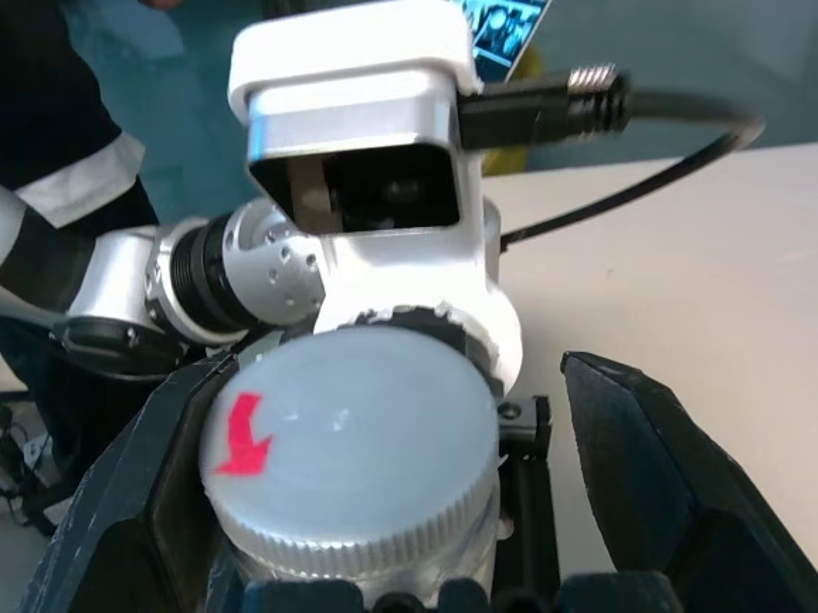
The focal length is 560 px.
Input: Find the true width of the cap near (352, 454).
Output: 0.051 m
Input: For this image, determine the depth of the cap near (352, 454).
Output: 0.093 m
